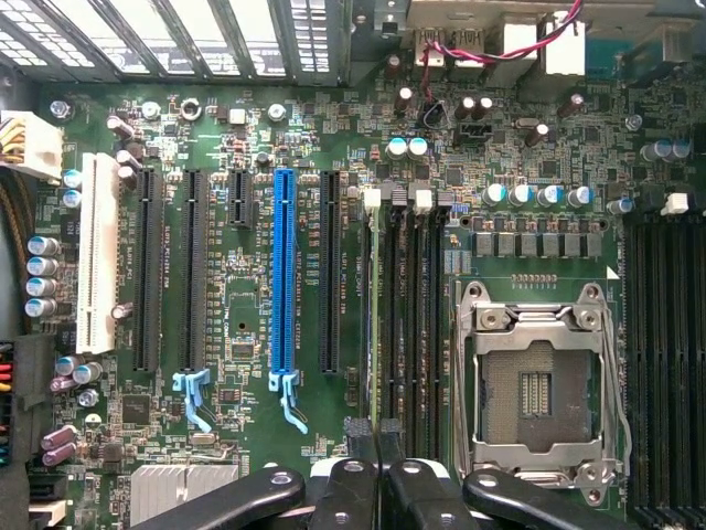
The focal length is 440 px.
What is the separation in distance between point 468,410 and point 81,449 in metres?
0.18

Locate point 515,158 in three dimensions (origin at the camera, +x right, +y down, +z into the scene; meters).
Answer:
(0.078, -0.053, 0.207)

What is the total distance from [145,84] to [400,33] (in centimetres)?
12.1

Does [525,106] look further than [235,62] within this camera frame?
Yes

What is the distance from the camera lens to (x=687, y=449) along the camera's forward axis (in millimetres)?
201

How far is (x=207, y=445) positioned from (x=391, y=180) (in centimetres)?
14.8

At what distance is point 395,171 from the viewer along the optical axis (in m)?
0.20

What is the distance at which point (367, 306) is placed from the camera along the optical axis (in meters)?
0.20

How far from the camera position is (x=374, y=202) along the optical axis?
0.605 feet

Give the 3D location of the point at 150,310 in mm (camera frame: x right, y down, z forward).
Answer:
(-89, 18, 191)

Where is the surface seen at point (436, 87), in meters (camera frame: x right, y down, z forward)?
(0.040, -0.086, 0.205)

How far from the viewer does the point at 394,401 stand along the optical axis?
197 mm

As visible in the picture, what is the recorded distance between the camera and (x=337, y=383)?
200 millimetres

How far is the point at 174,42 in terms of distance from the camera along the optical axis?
0.17 metres

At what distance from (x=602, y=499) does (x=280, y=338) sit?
0.548 ft

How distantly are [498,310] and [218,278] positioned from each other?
0.13 m

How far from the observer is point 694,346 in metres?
0.20

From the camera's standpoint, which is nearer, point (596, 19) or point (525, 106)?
point (596, 19)

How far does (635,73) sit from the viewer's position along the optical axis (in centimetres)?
20.7

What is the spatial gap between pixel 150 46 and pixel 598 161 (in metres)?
0.21

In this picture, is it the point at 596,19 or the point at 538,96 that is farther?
the point at 538,96
